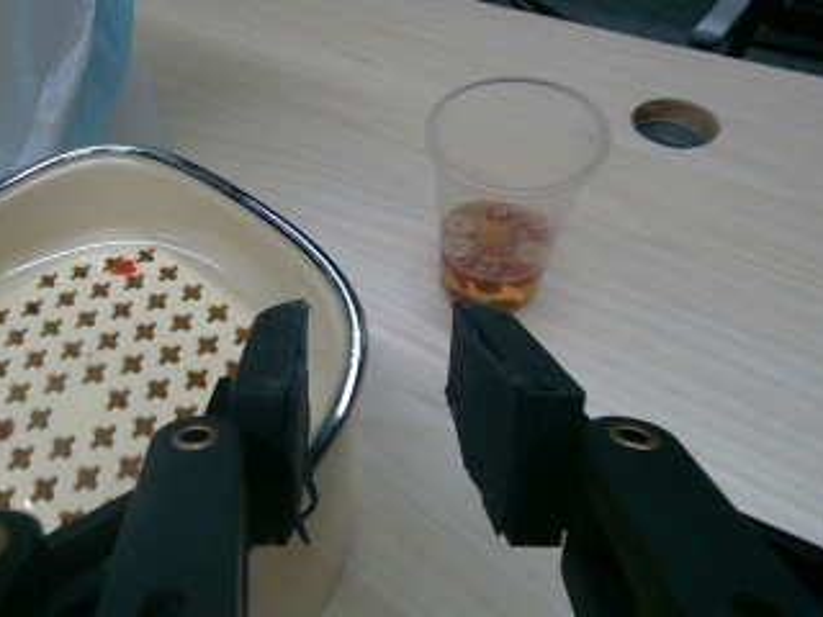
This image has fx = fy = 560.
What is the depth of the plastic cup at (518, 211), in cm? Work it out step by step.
Real size ≈ 10.2 cm
Edges: (518, 78), (518, 307)
Size in pixels = 307 - 78 = 229 px
Depth = focal length × real size / size in pixels = 560 × 10.2 / 229 = 24.9 cm
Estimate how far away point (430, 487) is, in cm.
23.2
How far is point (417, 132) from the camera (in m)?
0.36
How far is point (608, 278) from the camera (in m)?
0.28
